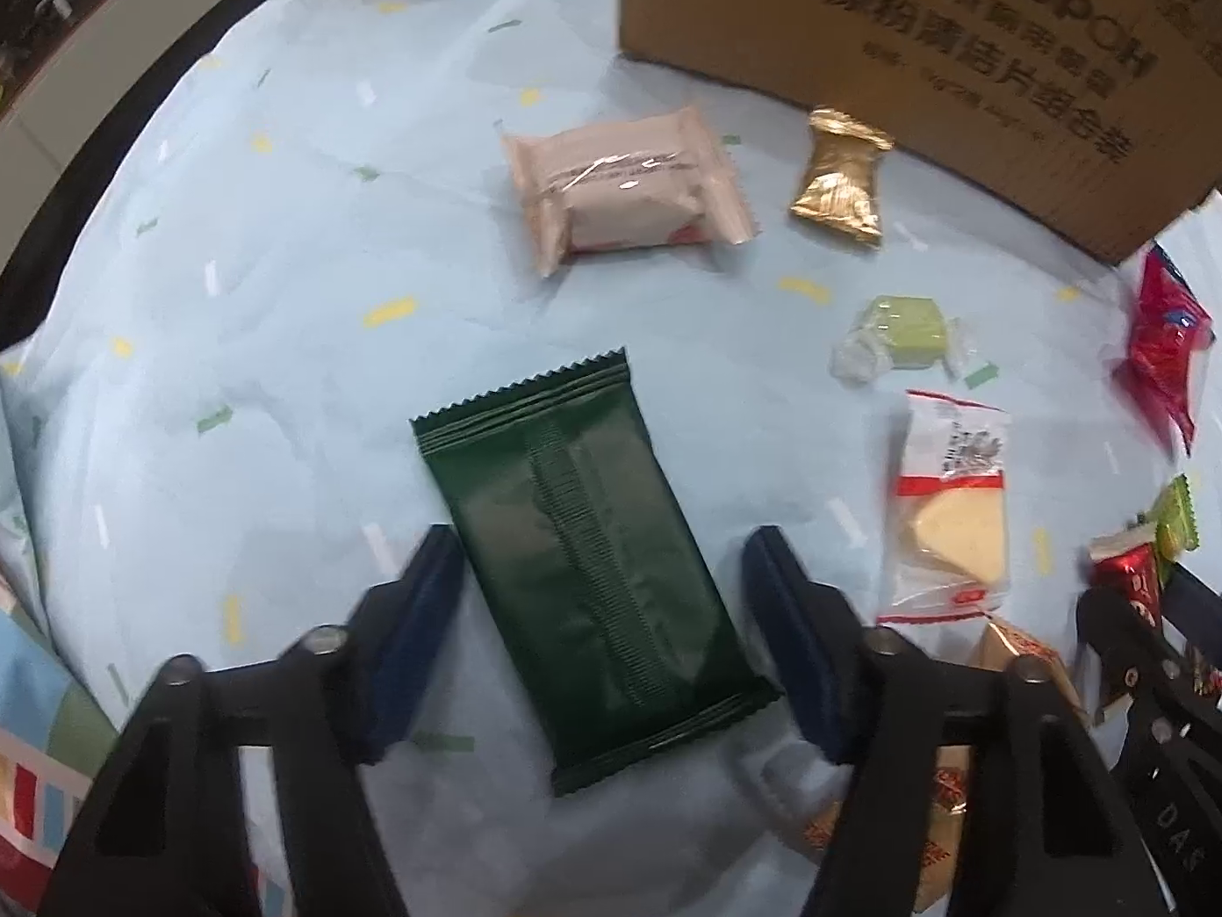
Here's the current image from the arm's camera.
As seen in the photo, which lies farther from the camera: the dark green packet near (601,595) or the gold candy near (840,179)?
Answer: I'd go with the gold candy.
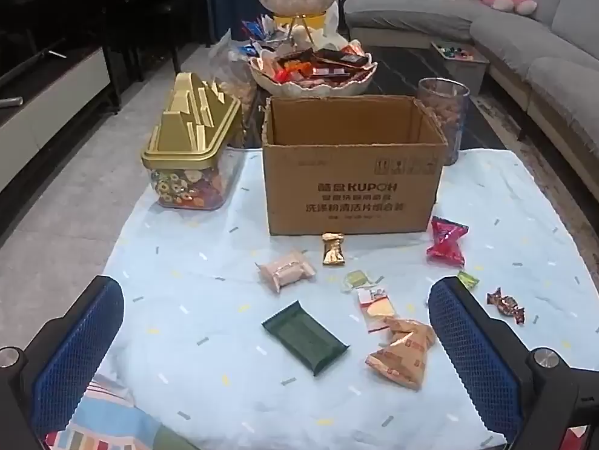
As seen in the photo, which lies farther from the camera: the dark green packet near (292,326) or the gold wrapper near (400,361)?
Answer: I'd go with the dark green packet.
